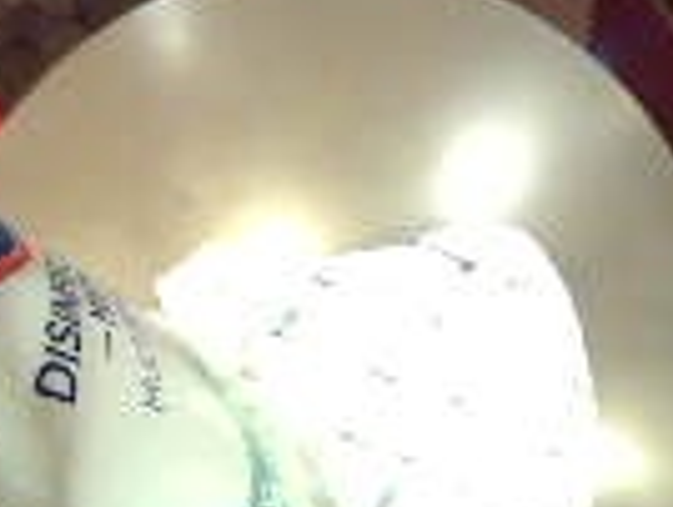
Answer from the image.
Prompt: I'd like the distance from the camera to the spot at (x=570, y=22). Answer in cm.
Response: 170.7

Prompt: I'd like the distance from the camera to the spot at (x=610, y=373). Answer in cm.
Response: 32.0

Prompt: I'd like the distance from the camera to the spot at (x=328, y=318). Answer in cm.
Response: 25.9

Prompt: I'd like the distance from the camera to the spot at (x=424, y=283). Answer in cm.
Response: 27.6

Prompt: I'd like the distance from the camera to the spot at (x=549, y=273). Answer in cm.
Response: 29.7

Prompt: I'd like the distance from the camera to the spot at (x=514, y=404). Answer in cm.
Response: 25.8

